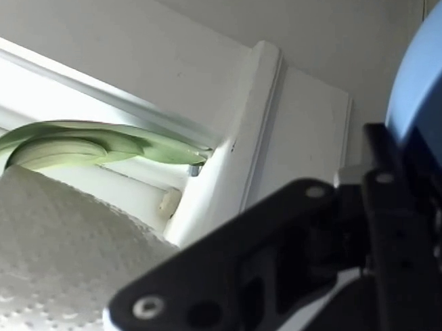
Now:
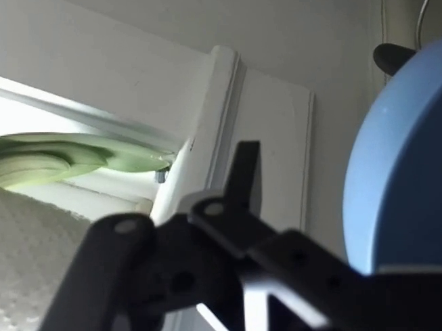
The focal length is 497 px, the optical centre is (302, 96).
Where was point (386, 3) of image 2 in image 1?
[428, 7]
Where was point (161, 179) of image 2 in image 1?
[194, 173]
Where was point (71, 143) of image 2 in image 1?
[111, 132]
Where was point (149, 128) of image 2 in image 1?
[189, 122]
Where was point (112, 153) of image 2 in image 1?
[150, 144]
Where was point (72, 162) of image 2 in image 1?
[109, 149]
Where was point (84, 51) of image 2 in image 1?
[129, 35]
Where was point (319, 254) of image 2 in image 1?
on the gripper
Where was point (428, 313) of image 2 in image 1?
on the gripper
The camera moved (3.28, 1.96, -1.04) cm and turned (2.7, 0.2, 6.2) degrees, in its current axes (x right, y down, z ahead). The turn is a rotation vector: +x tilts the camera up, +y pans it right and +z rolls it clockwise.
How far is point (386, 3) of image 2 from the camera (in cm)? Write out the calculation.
Same point in image 1: (428, 7)
Lens distortion: small
With the camera's turn undone = (428, 7) rotated by (-2.7, -0.2, -6.2) degrees = (416, 18)
Parallax in x = 416 - 386 = 30 px
Pixels from centre = 416 - 302 = 114 px
Depth = (focal length · move right - pixels from centre · move ahead) / parallax = (497 · 3.28 - 114 · (-1.04)) / 30 = (1630.16 - (-118.56)) / 30 = 1748.72 / 30 = 58.3 cm
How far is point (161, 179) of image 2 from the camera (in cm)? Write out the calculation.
Same point in image 1: (194, 173)
Lens distortion: small
With the camera's turn undone = (194, 173) rotated by (-2.7, -0.2, -6.2) degrees = (202, 209)
Parallax in x = 202 - 161 = 41 px
Pixels from centre = 202 - 302 = -100 px
Depth = (focal length · move right - pixels from centre · move ahead) / parallax = (497 · 3.28 - (-100) · (-1.04)) / 41 = (1630.16 - 104) / 41 = 1526.16 / 41 = 37.2 cm
